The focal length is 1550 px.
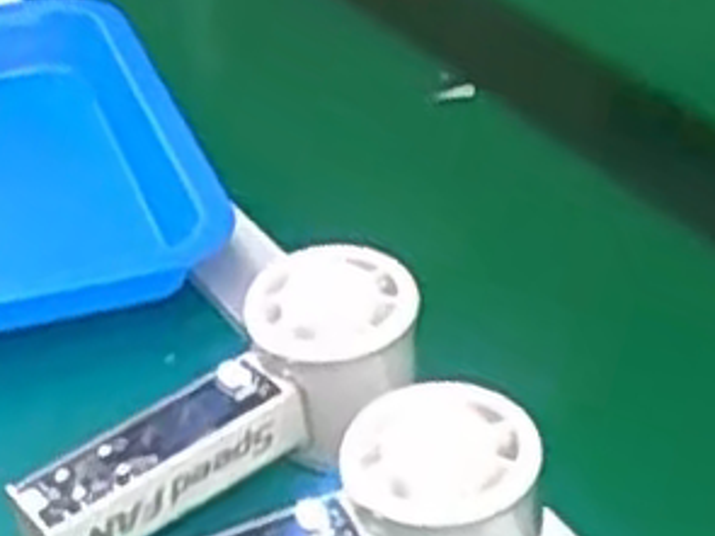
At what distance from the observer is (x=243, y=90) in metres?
1.130

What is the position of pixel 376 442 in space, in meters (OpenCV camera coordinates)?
(0.006, 0.051, 0.457)

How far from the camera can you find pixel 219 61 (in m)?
1.175

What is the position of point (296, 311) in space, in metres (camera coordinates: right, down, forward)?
(-0.020, 0.014, 0.511)

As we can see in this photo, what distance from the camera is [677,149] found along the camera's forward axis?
76.6 cm

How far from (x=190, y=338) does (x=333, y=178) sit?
15.51 inches

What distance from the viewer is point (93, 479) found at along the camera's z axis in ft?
1.609

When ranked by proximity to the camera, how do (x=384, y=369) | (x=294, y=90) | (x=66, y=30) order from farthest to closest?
(x=294, y=90)
(x=66, y=30)
(x=384, y=369)

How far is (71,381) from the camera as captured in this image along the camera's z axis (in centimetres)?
59.6

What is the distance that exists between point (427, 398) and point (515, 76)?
0.400 m

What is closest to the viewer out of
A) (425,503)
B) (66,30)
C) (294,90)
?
(425,503)

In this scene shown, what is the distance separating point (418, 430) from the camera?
458 millimetres

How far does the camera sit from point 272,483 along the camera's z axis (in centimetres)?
53.4

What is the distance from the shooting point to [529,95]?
0.823 metres

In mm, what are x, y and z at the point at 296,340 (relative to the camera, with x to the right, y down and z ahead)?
(-20, 24, 506)

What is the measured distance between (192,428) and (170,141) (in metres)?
0.215

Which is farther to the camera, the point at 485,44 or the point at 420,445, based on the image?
the point at 485,44

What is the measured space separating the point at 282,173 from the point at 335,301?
56.4 cm

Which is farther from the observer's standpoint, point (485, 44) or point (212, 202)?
point (485, 44)

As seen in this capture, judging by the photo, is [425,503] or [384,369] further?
[384,369]

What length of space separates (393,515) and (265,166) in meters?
0.677

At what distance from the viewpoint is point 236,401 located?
1.672 ft

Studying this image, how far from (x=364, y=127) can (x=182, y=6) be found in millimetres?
369
